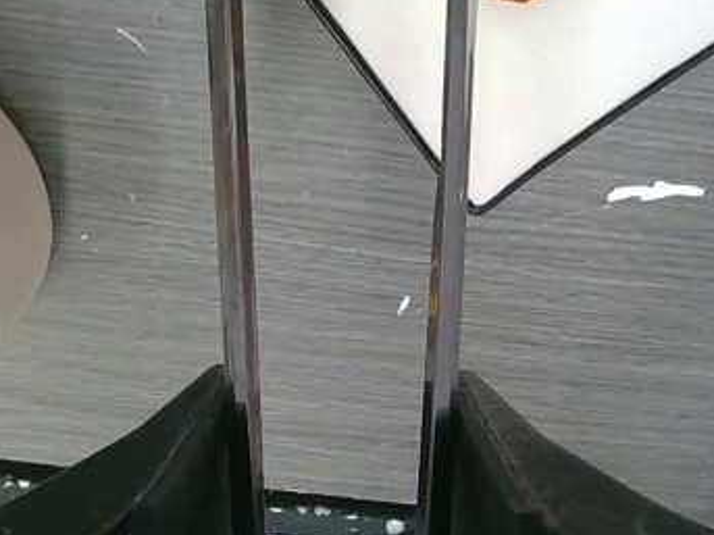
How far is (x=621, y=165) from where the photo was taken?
0.858ft

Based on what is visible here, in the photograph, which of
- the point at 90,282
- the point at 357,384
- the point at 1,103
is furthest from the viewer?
the point at 357,384

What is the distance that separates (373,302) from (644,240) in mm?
94

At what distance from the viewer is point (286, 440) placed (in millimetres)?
318

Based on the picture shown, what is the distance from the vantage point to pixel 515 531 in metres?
0.08

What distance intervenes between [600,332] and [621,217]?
0.05m

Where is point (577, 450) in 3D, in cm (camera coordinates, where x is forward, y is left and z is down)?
(32.2, -8.7, 7.3)

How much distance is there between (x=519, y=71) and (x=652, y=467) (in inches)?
7.19

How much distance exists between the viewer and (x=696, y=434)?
1.042 feet

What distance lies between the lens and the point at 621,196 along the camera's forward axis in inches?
10.51

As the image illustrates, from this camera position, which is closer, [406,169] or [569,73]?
[569,73]

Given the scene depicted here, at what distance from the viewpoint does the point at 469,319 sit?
29.0 cm

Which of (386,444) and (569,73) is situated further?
(386,444)

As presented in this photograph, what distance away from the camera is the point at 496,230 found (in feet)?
0.90

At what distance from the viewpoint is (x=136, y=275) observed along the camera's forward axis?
11.06 inches

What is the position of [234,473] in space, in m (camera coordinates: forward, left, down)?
(0.133, 0.020, 0.034)

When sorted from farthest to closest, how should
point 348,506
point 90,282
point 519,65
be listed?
point 348,506 > point 90,282 > point 519,65

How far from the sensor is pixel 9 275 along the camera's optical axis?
0.741ft

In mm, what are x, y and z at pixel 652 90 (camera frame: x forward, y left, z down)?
(230, -83, -49)

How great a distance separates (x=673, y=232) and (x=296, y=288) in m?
0.13

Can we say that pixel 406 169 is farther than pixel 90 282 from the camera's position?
No

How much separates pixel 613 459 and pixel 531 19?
0.18 m

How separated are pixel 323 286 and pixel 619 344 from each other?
10.9 centimetres
